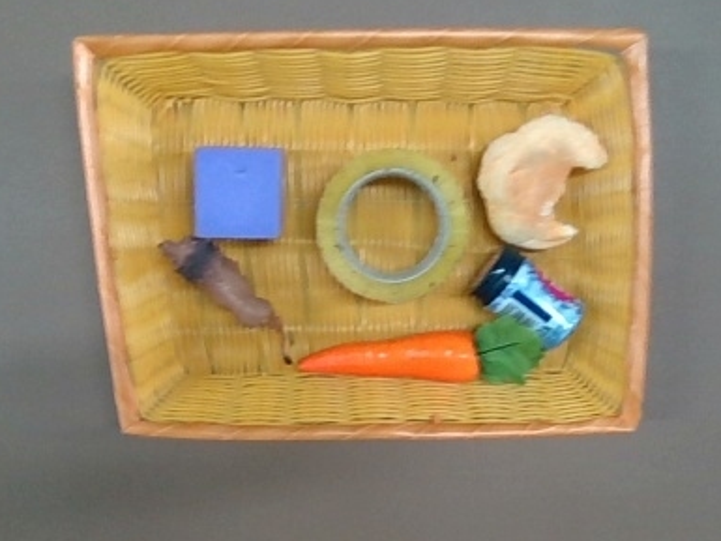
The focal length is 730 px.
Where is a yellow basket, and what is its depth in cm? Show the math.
Pixel: (328, 94)
Edge pixels: (94, 240), (650, 229)
Span in pixels = √((650 − 94)² + (240 − 229)²) = 556 px
Actual span ≈ 38.8 cm
Depth = focal length × actual span ÷ span in pixels = 730 × 38.8 ÷ 556 = 50.9 cm
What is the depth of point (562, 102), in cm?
53.8
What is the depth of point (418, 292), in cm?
57.1
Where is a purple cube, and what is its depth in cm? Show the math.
Pixel: (238, 178)
Edge pixels: (238, 148), (238, 238)
Span in pixels = 238 − 148 = 90 px
Actual span ≈ 6.2 cm
Depth = focal length × actual span ÷ span in pixels = 730 × 6.2 ÷ 90 = 50.3 cm
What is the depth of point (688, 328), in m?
0.584
